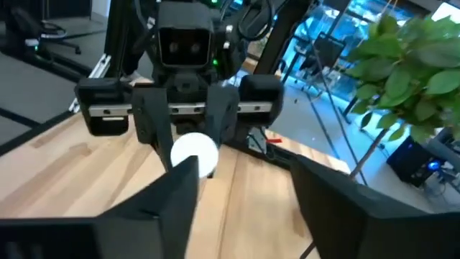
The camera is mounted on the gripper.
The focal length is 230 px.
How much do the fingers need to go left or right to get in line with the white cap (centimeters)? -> 3.0 centimeters left.
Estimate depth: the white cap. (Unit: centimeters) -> About 13.3 centimeters.
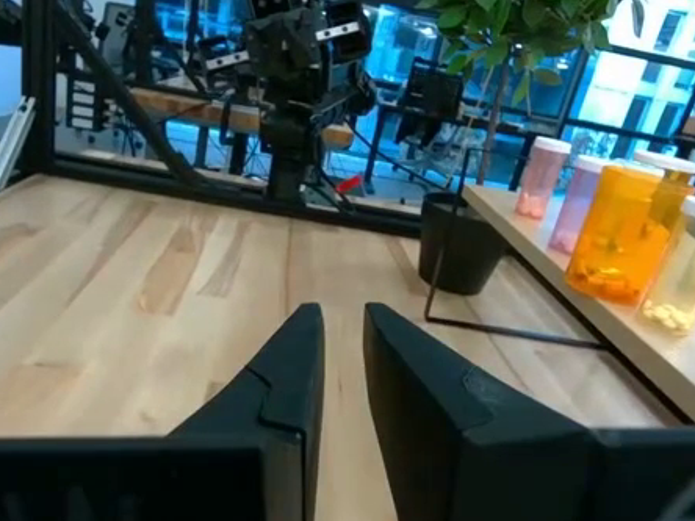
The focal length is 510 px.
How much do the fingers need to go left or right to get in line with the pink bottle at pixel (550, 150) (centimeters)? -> 18.1 centimeters right.
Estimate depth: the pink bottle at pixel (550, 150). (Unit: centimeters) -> About 39.7 centimeters.
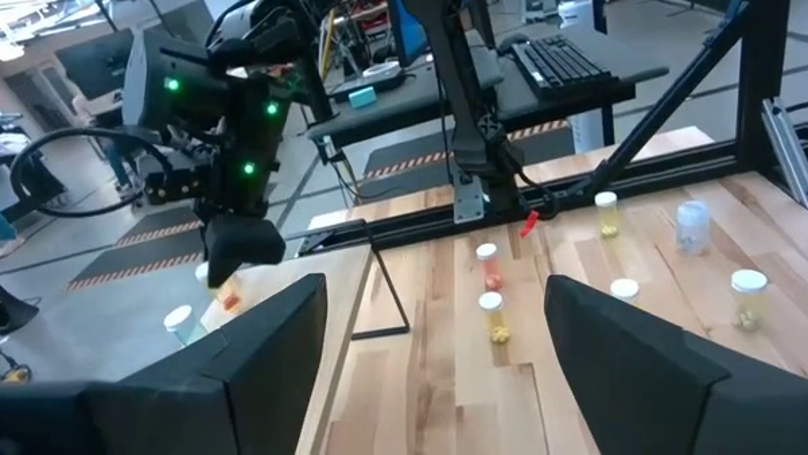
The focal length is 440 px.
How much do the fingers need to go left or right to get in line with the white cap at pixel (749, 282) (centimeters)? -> 31.6 centimeters right.
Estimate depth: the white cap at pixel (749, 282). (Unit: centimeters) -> About 40.2 centimeters.
